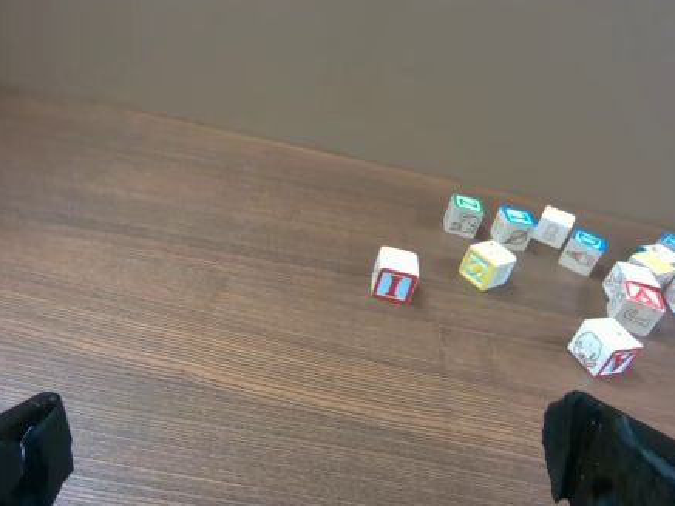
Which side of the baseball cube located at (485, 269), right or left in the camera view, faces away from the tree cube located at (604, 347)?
Left.
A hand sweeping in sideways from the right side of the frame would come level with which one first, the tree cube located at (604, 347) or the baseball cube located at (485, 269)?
The tree cube.
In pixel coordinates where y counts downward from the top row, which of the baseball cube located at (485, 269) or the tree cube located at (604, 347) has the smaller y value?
The baseball cube.
